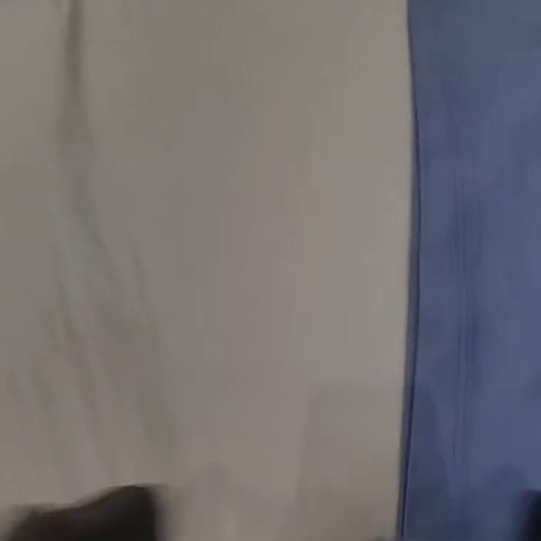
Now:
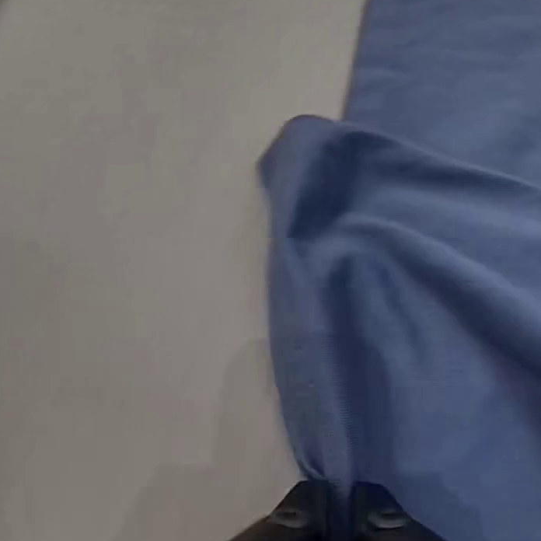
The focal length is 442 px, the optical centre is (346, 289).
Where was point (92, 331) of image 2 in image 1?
[245, 274]
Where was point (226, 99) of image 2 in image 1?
[315, 105]
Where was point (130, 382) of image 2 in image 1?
[281, 304]
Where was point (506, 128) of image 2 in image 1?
[532, 101]
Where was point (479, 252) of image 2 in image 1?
[523, 189]
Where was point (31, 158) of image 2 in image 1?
[163, 164]
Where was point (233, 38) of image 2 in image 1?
[308, 59]
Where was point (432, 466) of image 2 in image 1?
[511, 337]
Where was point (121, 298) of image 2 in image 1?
[265, 249]
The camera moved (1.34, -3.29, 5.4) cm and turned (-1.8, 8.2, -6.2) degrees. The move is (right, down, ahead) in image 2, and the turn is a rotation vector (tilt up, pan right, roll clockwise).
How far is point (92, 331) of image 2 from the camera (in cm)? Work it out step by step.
In image 1: (245, 274)
Lens distortion: too large to triangulate
Depth by eye ≈ 13.2 cm
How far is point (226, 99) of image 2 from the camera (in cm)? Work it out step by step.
In image 1: (315, 105)
Lens distortion: too large to triangulate
Depth by eye ≈ 18.2 cm
